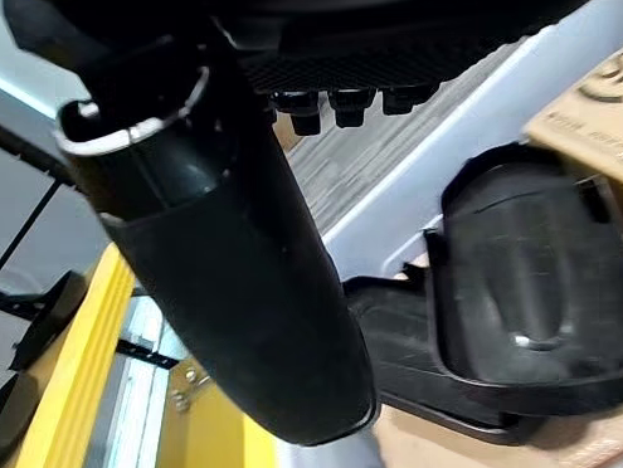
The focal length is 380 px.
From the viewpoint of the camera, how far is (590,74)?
0.35 meters

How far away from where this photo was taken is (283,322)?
0.222ft

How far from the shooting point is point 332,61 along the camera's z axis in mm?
60

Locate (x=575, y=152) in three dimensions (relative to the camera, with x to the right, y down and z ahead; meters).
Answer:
(0.222, -0.068, 0.317)

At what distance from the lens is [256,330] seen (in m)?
0.07

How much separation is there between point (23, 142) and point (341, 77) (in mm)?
982

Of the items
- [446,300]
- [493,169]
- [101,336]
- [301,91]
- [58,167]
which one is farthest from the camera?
[58,167]

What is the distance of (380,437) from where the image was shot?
36.1 centimetres

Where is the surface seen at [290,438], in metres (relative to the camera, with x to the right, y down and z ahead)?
(-0.005, 0.049, 0.092)

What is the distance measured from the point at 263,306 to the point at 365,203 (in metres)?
0.39

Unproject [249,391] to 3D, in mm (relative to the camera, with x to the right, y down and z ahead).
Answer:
(-13, 32, 78)

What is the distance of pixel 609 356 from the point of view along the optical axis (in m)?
0.21

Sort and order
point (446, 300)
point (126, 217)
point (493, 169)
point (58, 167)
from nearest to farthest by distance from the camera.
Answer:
point (126, 217), point (446, 300), point (493, 169), point (58, 167)

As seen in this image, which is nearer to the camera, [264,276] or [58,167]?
[264,276]

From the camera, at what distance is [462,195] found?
1.293 ft

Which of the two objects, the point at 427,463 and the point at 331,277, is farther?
the point at 427,463

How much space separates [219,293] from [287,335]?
0.02 metres

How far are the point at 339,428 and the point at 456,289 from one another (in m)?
0.24

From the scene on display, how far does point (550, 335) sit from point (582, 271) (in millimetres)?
51

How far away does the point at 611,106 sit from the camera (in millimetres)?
317

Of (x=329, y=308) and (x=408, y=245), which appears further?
(x=408, y=245)

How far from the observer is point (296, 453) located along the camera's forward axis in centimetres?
34.7
